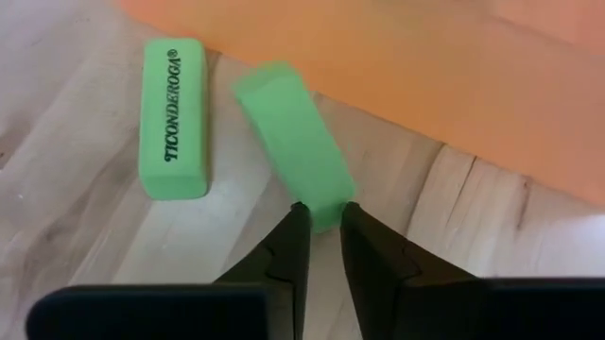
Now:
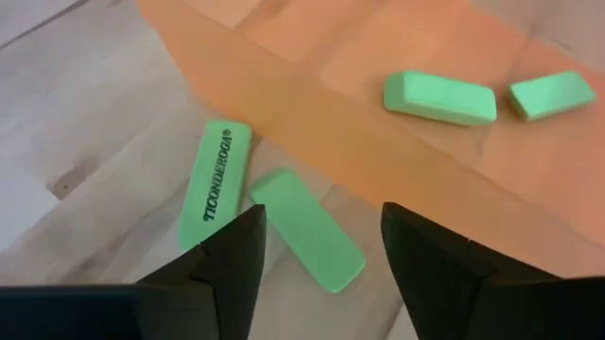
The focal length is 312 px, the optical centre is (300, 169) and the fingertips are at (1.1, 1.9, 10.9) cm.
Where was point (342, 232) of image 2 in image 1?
[334, 146]
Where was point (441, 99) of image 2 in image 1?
out of view
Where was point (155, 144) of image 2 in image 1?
[93, 85]
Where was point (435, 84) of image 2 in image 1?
out of view
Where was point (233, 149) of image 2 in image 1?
[184, 72]
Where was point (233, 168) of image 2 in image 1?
[188, 94]
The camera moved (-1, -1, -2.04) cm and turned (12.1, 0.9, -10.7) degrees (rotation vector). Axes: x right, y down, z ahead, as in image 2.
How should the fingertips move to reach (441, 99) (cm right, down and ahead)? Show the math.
Same point in image 1: out of view, so can't triangulate
Depth by eye ≈ 16.4 cm
Right of the camera = (x − centre x) × depth ÷ focal length = (441 − 300) × 16.4 ÷ 312 = 7.4 cm
Down from the camera = (y − centre y) × depth ÷ focal length = (99 − 169) × 16.4 ÷ 312 = -3.7 cm
From the fingertips = (right, down, depth) − fingertips = (7.4, -3.7, 16.4) − (1.1, 1.9, 10.9) = (6.3, -5.6, 5.5) cm
Between the fingers? no
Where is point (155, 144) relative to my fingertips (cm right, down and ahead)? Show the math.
Same point in image 1: (93, 85)
Lens distortion: small
Without the rotation = (93, 85) rotated by (-12.1, -0.9, 10.7) degrees = (108, 116)
Parallax in x = 108 − 155 = -47 px
Pixels from centre = 108 − 300 = -192 px
Depth = (focal length × move right − pixels from centre × move ahead) ÷ parallax = (312 × (-1) − (-192) × (-2.04)) ÷ (-47) = (-312 − 391.68) ÷ (-47) = -703.68 ÷ (-47) = 15.0 cm
Right of the camera = (x − centre x) × depth ÷ focal length = (155 − 300) × 15.0 ÷ 312 = -7.0 cm
Down from the camera = (y − centre y) × depth ÷ focal length = (144 − 169) × 15.0 ÷ 312 = -1.2 cm
From the fingertips = (right, down, depth) − fingertips = (-7.0, -1.2, 15.0) − (1.1, 1.9, 10.9) = (-8.1, -3.1, 4.1) cm
Between the fingers? no
